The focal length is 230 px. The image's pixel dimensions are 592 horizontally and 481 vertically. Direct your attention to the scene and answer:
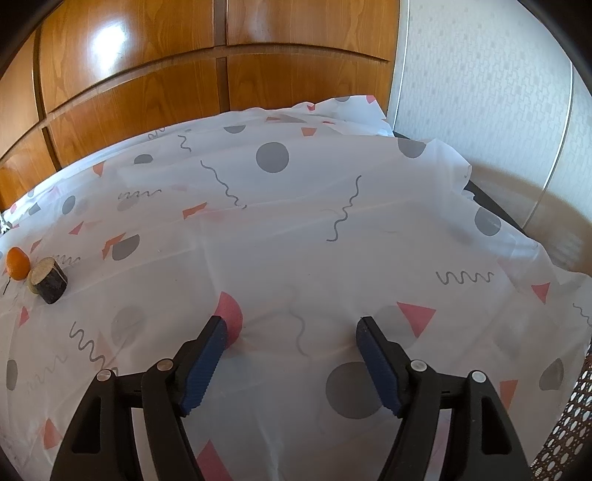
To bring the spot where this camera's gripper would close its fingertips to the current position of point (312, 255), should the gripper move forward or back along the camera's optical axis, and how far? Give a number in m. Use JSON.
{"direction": "forward", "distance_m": 0.023}

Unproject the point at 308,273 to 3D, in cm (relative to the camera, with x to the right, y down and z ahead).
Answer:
(1.1, 0.9, 14.3)

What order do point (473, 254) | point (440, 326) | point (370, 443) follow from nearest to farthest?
point (370, 443)
point (440, 326)
point (473, 254)

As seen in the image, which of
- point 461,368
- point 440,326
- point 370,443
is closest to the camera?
point 370,443

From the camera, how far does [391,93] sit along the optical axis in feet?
1.330

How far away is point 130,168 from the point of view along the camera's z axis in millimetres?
229

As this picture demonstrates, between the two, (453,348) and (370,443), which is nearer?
(370,443)

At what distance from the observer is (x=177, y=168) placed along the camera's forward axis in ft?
0.698

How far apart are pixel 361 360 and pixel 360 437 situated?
0.041m

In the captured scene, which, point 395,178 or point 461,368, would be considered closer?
point 461,368

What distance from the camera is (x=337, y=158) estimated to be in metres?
0.189

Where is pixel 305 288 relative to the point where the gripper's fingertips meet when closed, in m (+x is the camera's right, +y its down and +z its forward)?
(0.007, -0.018, 0.006)

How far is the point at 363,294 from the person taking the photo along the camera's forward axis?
0.133 m

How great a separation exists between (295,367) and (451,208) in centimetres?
19.8

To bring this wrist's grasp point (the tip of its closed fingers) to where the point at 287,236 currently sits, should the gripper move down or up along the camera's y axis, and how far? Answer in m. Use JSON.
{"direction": "up", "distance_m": 0.052}

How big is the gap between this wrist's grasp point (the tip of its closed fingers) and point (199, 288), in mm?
61

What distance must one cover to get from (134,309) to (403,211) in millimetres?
228

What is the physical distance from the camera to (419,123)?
381mm

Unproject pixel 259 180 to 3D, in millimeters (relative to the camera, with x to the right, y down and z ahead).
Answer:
(-30, -73, 204)

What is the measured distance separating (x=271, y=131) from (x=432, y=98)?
36.0 centimetres

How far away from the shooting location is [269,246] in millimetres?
157

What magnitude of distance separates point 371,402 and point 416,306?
0.223 feet

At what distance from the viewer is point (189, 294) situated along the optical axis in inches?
5.10

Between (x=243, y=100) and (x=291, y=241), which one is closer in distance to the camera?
(x=291, y=241)

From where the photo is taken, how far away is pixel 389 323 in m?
0.119

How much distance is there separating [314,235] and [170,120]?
364 mm

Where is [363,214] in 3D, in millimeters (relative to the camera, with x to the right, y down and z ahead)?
(60, -36, 181)
